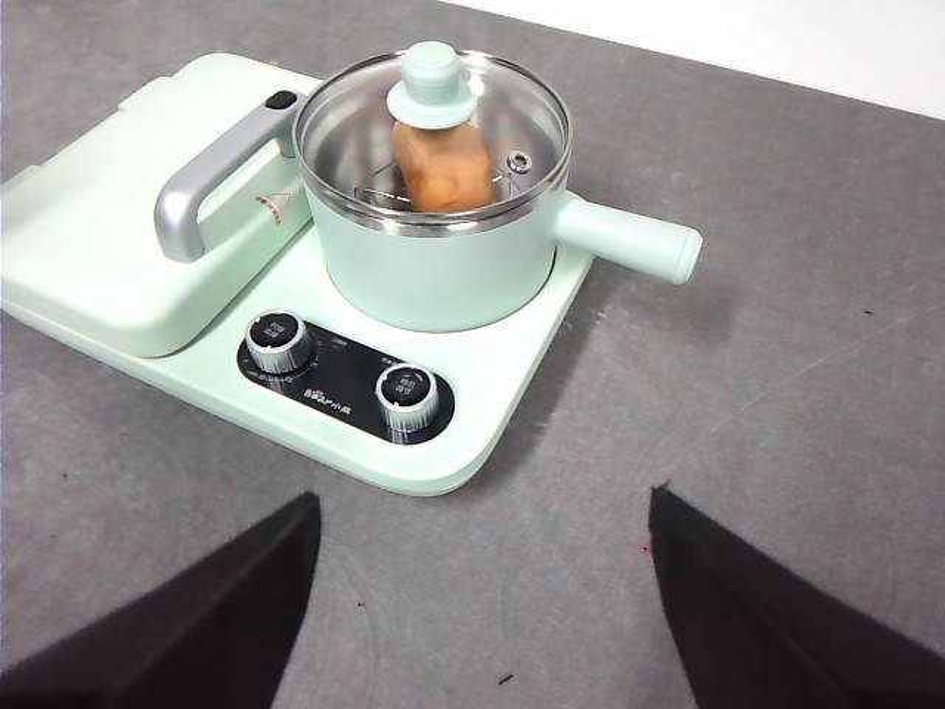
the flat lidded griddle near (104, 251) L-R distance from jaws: left: 22.3 cm
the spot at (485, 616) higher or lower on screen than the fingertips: lower
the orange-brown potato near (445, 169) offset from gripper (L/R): left: 2.2 cm
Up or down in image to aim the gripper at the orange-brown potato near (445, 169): up
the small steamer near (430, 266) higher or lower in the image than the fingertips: higher
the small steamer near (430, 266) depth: 35.8 cm
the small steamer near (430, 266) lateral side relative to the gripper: left
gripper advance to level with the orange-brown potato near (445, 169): 27.9 cm
